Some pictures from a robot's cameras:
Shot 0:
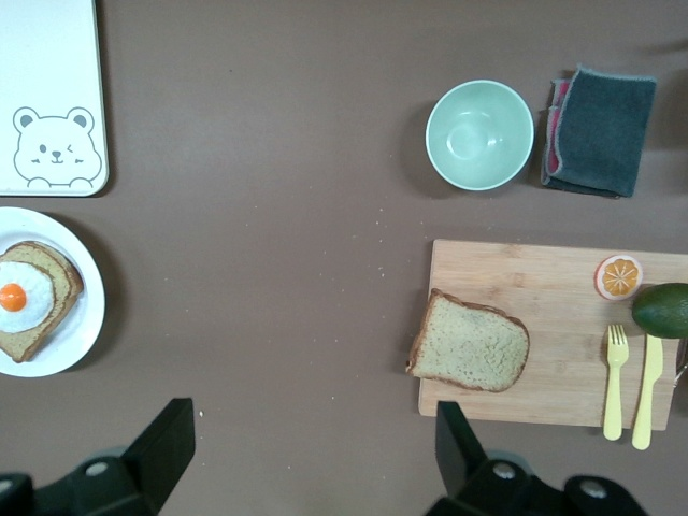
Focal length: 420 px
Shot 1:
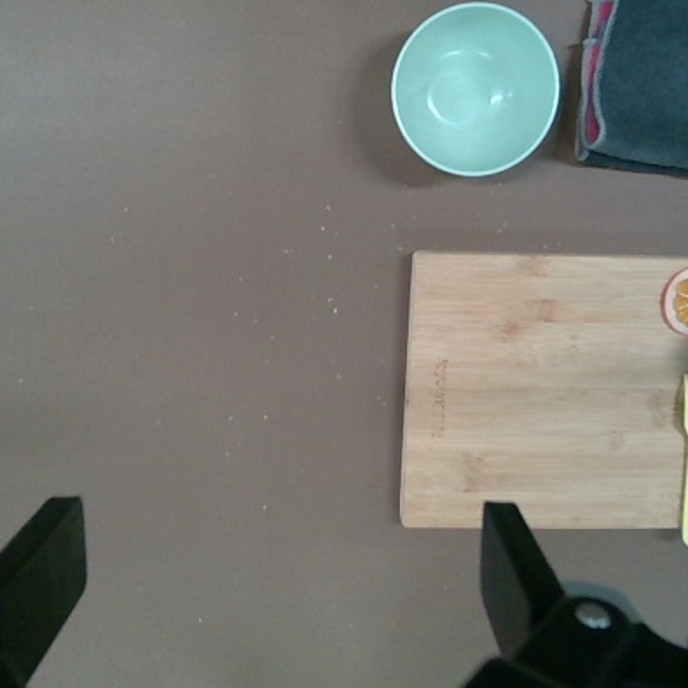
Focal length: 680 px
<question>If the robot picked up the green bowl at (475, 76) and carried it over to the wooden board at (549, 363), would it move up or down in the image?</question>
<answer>Down.</answer>
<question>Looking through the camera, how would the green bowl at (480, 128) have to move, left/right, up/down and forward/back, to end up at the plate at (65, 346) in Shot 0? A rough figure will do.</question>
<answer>Left by 541 mm, down by 276 mm, forward by 56 mm.</answer>
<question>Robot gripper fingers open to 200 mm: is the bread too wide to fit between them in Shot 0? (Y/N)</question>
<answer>N.</answer>
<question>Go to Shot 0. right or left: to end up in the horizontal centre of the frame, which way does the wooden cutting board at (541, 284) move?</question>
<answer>Left.</answer>
